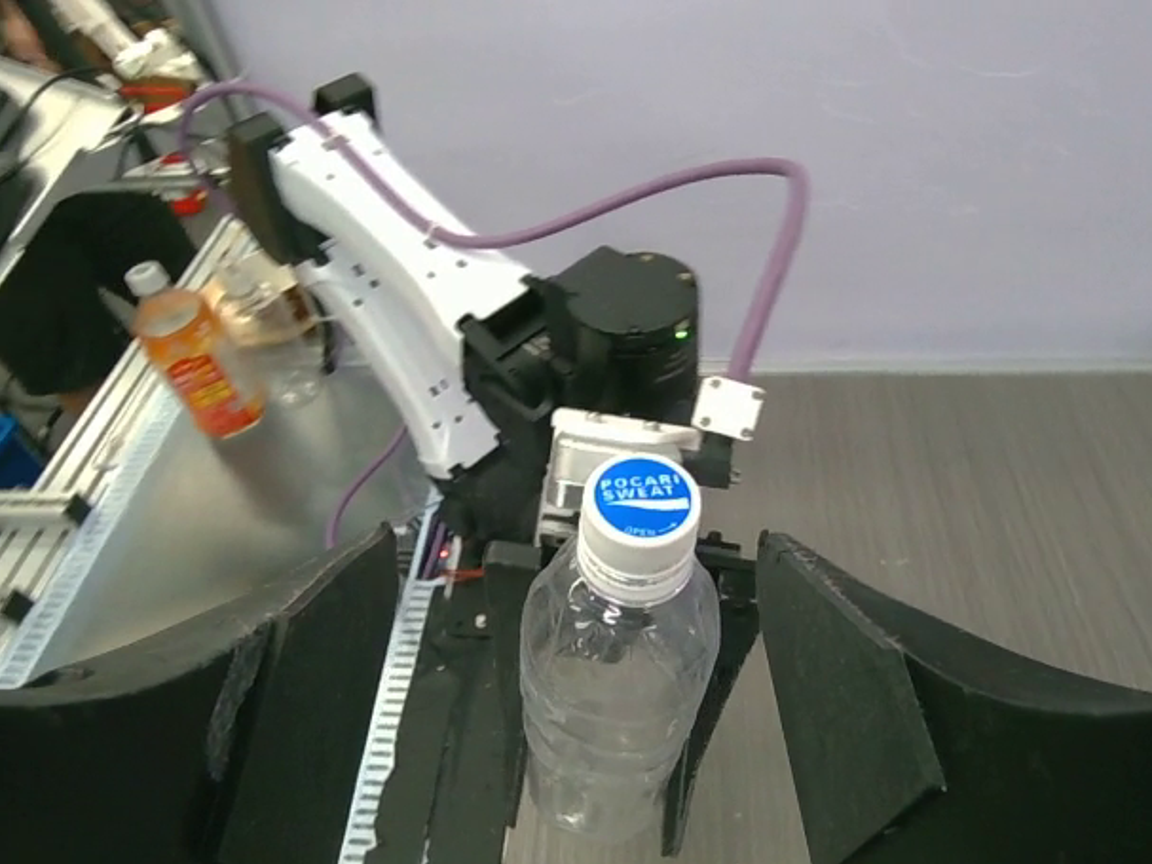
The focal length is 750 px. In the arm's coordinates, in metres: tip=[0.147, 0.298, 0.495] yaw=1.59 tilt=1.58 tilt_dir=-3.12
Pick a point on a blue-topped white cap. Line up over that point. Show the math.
Blue-topped white cap: pixel (642, 507)
Going straight down, the gripper lands at: (595, 723)
Gap right in the picture ~ 0.014 m
Gap up in the picture ~ 0.025 m
Picture right, in the arm's axes = (cos(yaw), sin(yaw)) = (cos(1.59), sin(1.59)) = (-0.019, 1.000)
Picture up, in the arm's axes = (-sin(yaw), cos(yaw)) = (-1.000, -0.019)
Move = gap right * picture right + gap up * picture up = 0.014 * (-0.019, 1.000) + 0.025 * (-1.000, -0.019) = (-0.025, 0.014) m
Target = tip + move = (0.147, 0.298) + (-0.025, 0.014) = (0.122, 0.312) m
Length of the move = sqrt((-0.025)**2 + 0.014**2) = 0.029 m
Lined up to begin with (within 0.02 m)? 0.029 >= 0.02, so no
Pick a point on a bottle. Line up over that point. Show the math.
Bottle: pixel (619, 618)
Going straight down, the gripper lands at: (595, 723)
Gap right in the picture ~ 0.008 m
Gap up in the picture ~ 0.015 m
Picture right, in the arm's axes = (cos(yaw), sin(yaw)) = (cos(1.59), sin(1.59)) = (-0.019, 1.000)
Picture up, in the arm's axes = (-sin(yaw), cos(yaw)) = (-1.000, -0.019)
Move = gap right * picture right + gap up * picture up = 0.008 * (-0.019, 1.000) + 0.015 * (-1.000, -0.019) = (-0.015, 0.008) m
Target = tip + move = (0.147, 0.298) + (-0.015, 0.008) = (0.132, 0.306) m
Length of the move = sqrt((-0.015)**2 + 0.008**2) = 0.017 m
Lined up to begin with (within 0.02 m)? 0.017 < 0.02, so yes
